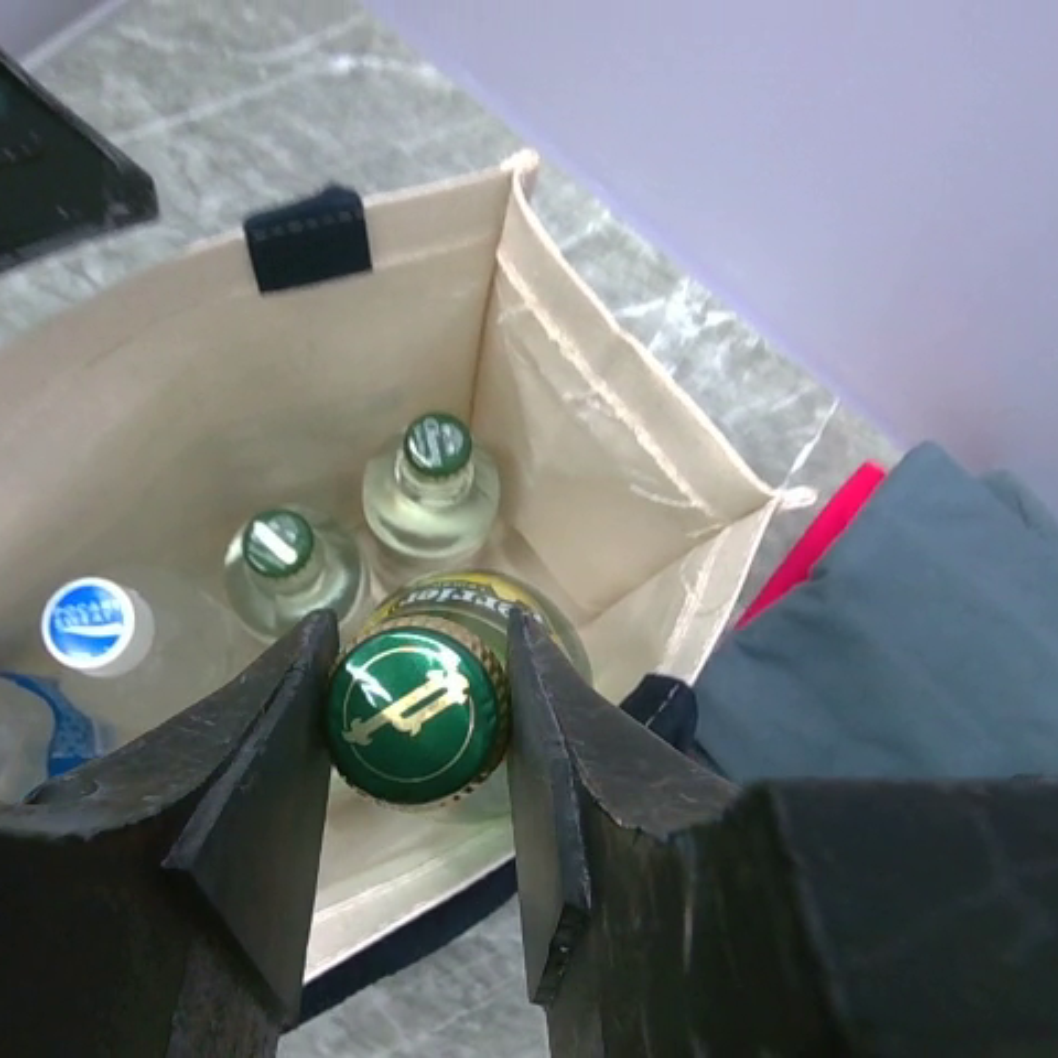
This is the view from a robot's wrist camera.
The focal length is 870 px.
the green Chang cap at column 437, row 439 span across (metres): 0.027
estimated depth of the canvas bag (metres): 0.314
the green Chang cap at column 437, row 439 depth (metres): 0.343
